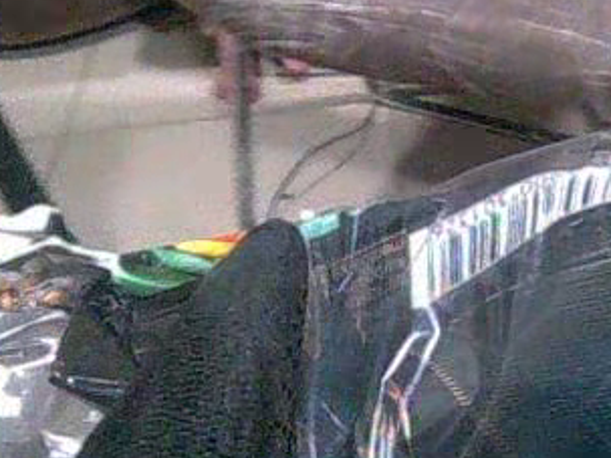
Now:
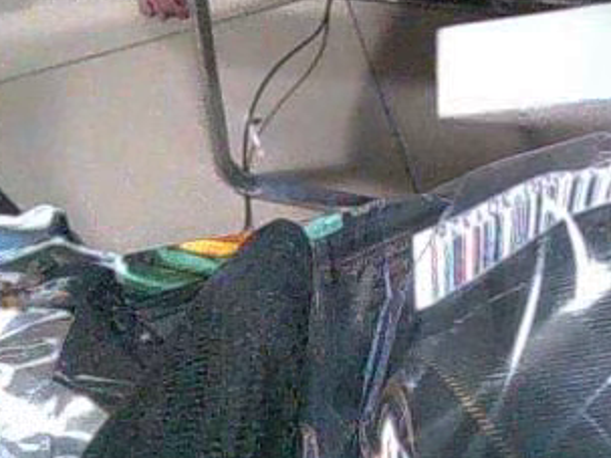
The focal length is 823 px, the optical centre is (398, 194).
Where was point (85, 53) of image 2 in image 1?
[157, 120]
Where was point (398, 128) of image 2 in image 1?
hidden
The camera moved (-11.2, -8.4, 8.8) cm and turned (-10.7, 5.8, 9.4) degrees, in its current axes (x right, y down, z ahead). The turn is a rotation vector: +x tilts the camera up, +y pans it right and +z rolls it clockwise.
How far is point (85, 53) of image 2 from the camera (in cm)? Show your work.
In image 1: (157, 120)
Lens distortion: small
With the camera's turn undone = (157, 120) rotated by (10.7, -5.8, -9.4) degrees = (32, 6)
Parallax in x = 32 - 85 = -53 px
Pixels from centre = 32 - 398 = -366 px
Depth = (focal length * move right - pixels from centre * move ahead) / parallax = (823 * (-11.2) - (-366) * 8.8) / (-53) = (-9217.6 - (-3220.8)) / (-53) = -5996.8 / (-53) = 113.1 cm
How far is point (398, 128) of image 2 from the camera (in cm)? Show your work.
In image 1: hidden, so can't triangulate
Depth by eye ~ 103.6 cm
